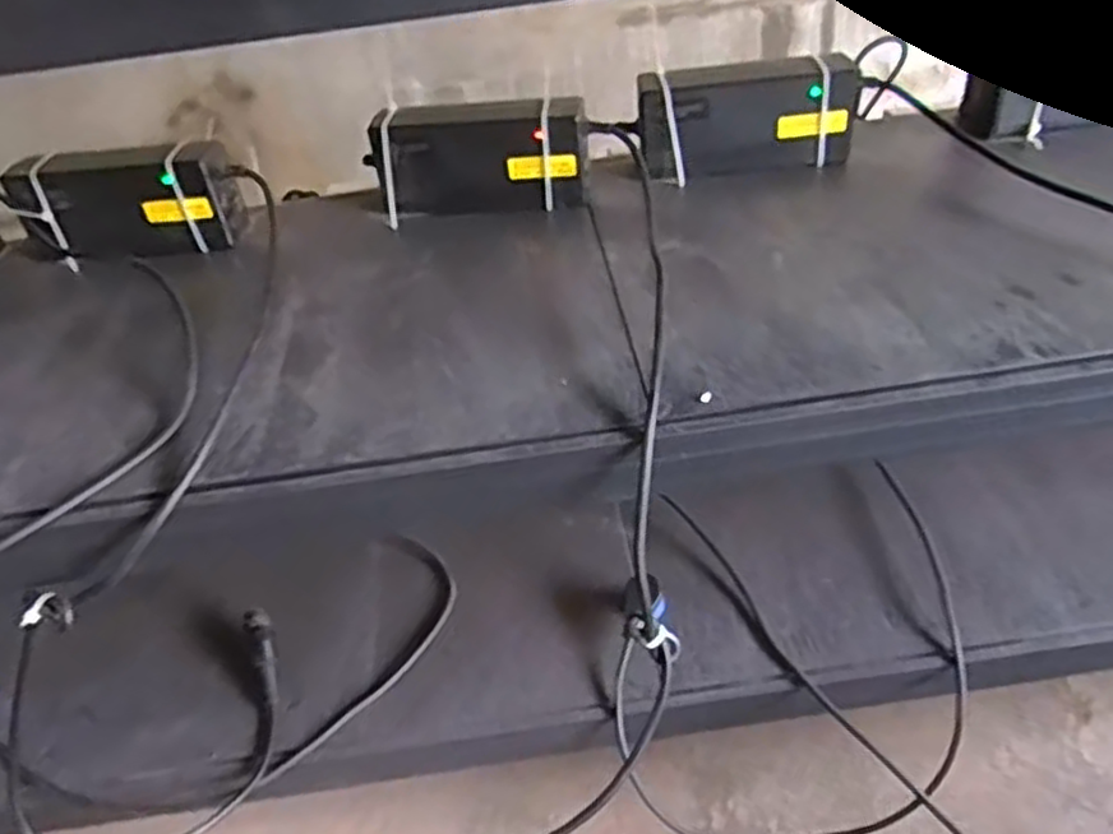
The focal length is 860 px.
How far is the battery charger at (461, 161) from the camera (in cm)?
72.3
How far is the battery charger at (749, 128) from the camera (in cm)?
73.0
